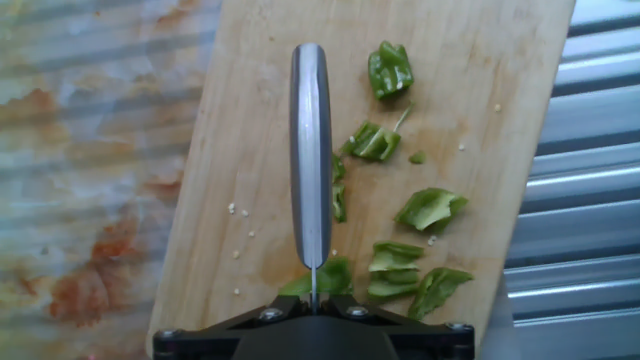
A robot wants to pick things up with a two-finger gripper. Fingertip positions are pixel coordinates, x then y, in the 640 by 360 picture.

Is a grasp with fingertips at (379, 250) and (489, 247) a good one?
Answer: No

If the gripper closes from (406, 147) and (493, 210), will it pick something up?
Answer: No

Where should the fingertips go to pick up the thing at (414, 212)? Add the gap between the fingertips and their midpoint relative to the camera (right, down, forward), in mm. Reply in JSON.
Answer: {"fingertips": [[390, 192], [467, 223]], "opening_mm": 57, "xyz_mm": [73, 22, 313]}

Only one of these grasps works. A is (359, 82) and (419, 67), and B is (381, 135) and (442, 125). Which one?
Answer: A

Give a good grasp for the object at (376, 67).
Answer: [[353, 80], [424, 61]]

